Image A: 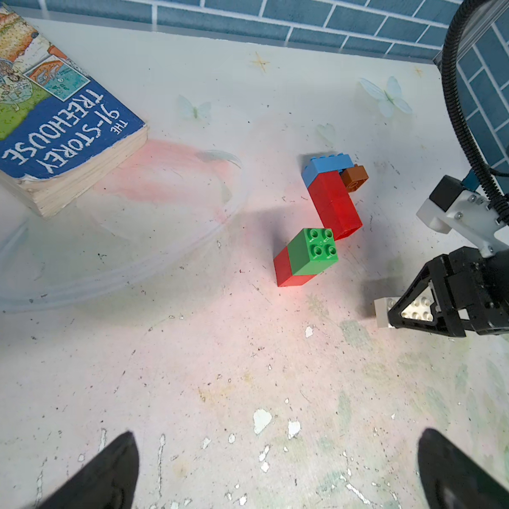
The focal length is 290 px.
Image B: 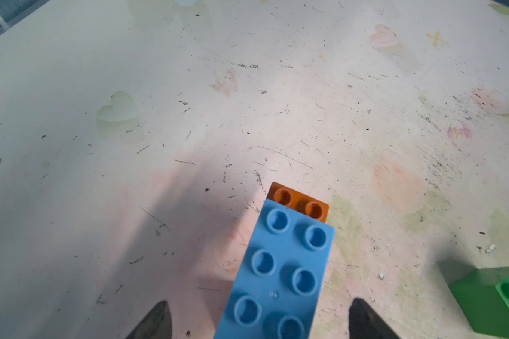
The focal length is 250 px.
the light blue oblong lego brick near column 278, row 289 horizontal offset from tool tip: 0.6 centimetres to the right.
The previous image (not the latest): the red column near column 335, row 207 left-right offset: 7.1 centimetres to the right.
